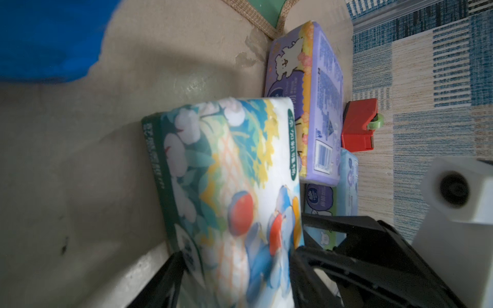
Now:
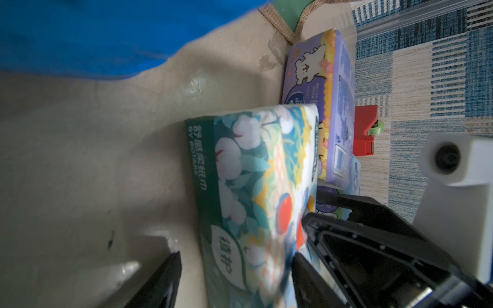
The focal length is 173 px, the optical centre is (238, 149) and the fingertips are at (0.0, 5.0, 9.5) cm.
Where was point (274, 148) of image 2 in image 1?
[218, 142]
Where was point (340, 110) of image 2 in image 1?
[320, 104]
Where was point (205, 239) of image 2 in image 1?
[174, 240]
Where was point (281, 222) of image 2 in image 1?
[236, 222]
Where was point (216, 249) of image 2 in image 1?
[182, 248]
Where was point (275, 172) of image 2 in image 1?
[223, 167]
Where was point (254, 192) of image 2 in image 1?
[199, 188]
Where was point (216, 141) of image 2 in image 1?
[164, 138]
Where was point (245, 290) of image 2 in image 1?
[206, 291]
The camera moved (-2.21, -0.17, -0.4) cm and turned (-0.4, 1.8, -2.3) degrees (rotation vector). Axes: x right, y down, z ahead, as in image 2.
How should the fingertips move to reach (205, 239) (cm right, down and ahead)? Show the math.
Same point in image 1: (174, 240)
Lens distortion: small
With the camera's turn undone = (174, 240) rotated by (0.4, -1.8, 2.3) degrees = (164, 237)
Parallax in x = 164 − 205 = -41 px
Pixels from centre = 164 − 238 = -74 px
Depth = (focal length × move right − pixels from centre × move ahead) ÷ parallax = (173 × (-2.21) − (-74) × (-0.4)) ÷ (-41) = (-382.33 − 29.6) ÷ (-41) = -411.93 ÷ (-41) = 10.0 cm
Right of the camera ≈ -1.9 cm
Down from the camera ≈ 4.9 cm
From the fingertips = (right, down, depth) − fingertips = (-1.9, 4.9, 10.0) − (0.0, 5.0, 9.5) = (-1.9, -0.1, 0.5) cm
Between the fingers? yes
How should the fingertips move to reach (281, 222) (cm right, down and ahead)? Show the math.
Same point in image 1: (236, 222)
Lens distortion: small
With the camera's turn undone = (236, 222) rotated by (0.4, -1.8, 2.3) degrees = (228, 220)
Parallax in x = 228 − 281 = -53 px
Pixels from centre = 228 − 238 = -10 px
Depth = (focal length × move right − pixels from centre × move ahead) ÷ parallax = (173 × (-2.21) − (-10) × (-0.4)) ÷ (-53) = (-382.33 − 4) ÷ (-53) = -386.33 ÷ (-53) = 7.3 cm
Right of the camera ≈ 1.8 cm
Down from the camera ≈ 2.9 cm
From the fingertips = (right, down, depth) − fingertips = (1.8, 2.9, 7.3) − (0.0, 5.0, 9.5) = (1.8, -2.1, -2.2) cm
Between the fingers? no
